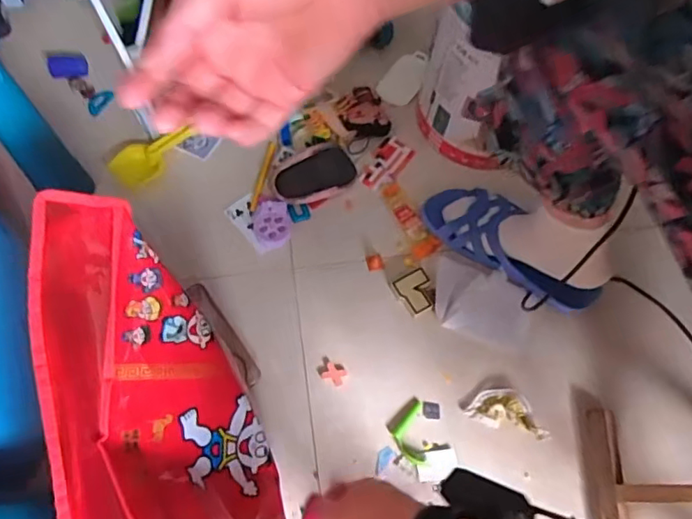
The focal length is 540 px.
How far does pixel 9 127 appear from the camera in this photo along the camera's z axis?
0.639 meters

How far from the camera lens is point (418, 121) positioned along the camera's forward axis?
0.875m

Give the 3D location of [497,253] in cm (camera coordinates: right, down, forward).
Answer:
(20.8, -0.8, 75.6)

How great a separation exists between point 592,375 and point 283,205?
48.0 centimetres

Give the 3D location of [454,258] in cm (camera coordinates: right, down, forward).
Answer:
(15.5, -0.2, 78.3)

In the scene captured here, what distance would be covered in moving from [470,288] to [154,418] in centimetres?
44.9

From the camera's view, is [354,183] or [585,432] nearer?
[585,432]

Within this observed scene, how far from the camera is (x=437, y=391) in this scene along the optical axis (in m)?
0.713

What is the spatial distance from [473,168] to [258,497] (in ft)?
1.868

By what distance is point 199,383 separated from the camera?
21.80 inches

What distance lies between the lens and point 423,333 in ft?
2.459

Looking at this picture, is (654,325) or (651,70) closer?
(651,70)

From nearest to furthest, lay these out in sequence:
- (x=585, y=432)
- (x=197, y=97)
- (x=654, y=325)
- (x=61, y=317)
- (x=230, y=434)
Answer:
(x=197, y=97), (x=61, y=317), (x=230, y=434), (x=585, y=432), (x=654, y=325)

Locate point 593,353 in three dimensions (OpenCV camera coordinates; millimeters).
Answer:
(331, 126, 740)

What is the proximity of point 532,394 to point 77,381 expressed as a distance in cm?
54.1

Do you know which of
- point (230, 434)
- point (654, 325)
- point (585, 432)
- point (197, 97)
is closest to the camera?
point (197, 97)

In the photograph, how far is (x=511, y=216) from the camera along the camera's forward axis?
74.8cm

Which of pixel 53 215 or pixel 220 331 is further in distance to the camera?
pixel 220 331

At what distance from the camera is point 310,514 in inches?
24.99

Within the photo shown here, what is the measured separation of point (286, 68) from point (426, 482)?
0.539 m

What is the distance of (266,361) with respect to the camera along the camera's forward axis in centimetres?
71.4

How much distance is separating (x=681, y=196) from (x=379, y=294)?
0.430 metres

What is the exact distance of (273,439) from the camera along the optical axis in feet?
2.209
